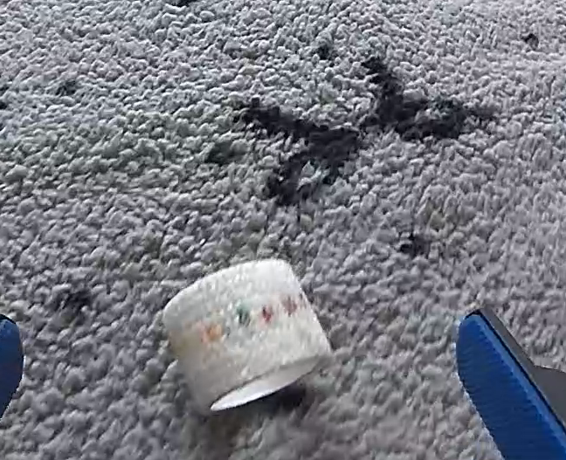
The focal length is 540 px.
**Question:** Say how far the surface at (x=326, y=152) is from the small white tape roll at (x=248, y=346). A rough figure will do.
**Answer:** Approximately 8 cm.

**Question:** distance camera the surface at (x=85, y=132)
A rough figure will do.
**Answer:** The depth is 17 cm.

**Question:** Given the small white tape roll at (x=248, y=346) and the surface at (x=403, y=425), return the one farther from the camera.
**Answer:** The surface at (x=403, y=425), by depth.

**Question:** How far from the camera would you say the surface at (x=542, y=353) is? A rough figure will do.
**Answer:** About 14 cm.

